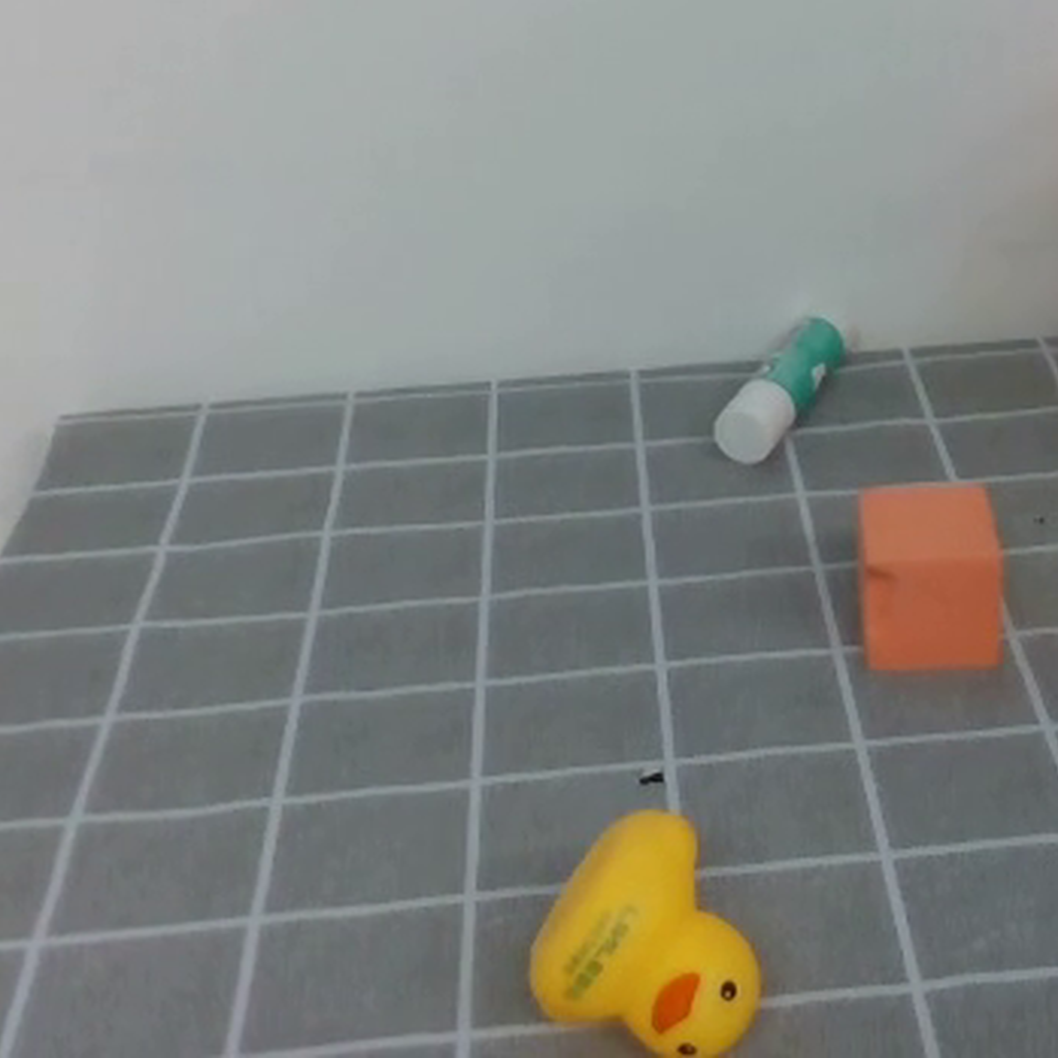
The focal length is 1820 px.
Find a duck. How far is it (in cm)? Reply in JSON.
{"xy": [629, 950], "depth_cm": 37.2}
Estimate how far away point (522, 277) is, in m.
0.64
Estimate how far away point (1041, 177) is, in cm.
64.2
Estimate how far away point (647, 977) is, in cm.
37.3
